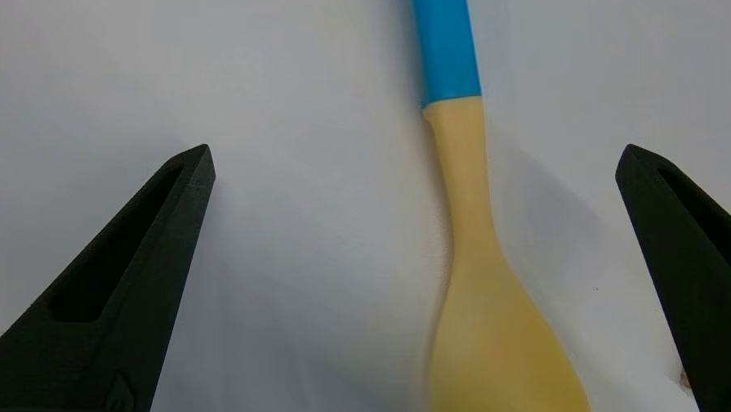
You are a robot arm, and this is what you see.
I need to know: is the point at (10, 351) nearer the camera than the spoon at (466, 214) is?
Yes
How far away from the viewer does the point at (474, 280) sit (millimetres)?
145
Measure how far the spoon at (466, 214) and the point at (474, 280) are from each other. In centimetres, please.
1.8
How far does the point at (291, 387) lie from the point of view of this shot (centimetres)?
14.0
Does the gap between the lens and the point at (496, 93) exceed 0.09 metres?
Yes
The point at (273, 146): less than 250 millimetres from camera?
Yes
